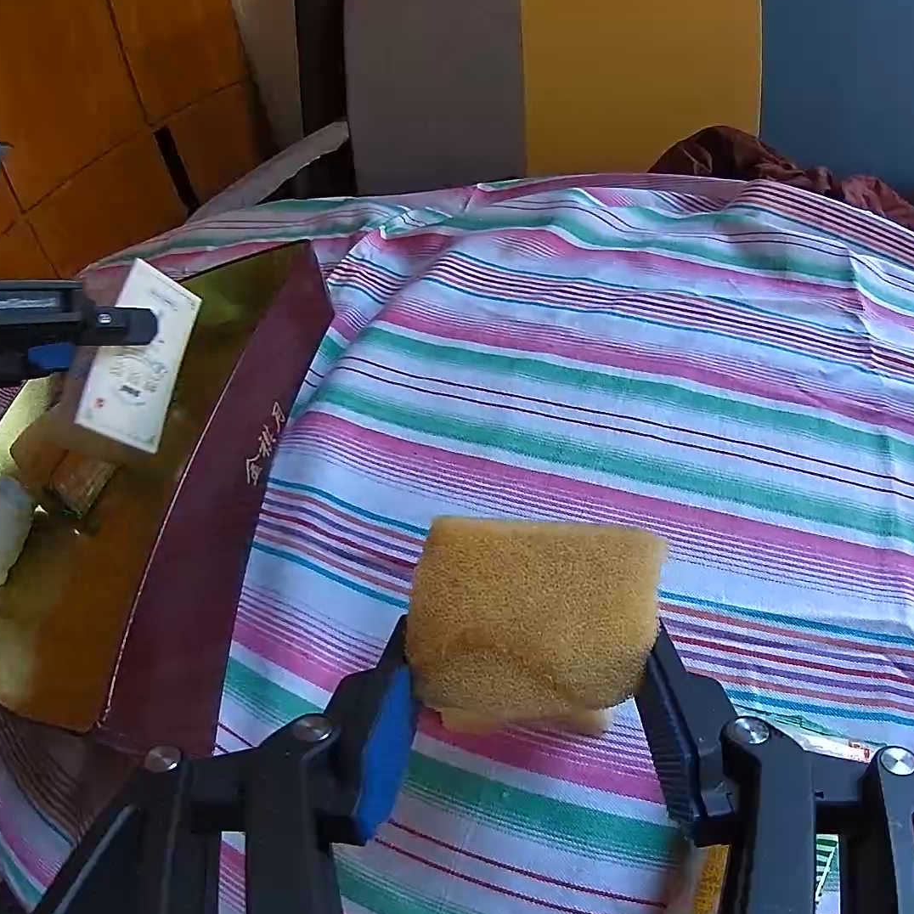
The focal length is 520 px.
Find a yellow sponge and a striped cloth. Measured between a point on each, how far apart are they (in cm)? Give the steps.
Yellow sponge: at (528, 619), depth: about 10.1 cm
Striped cloth: at (736, 370), depth: about 23.2 cm
Difference across the image: about 13.0 cm
Depth difference = 23.2 - 10.1 = 13.1 cm
Distance = sqrt(difference across the image^2 + depth difference^2) = sqrt(13.0^2 + 13.1^2) = 18.5 cm
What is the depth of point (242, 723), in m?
0.151
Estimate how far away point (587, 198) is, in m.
0.327
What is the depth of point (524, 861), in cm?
12.4
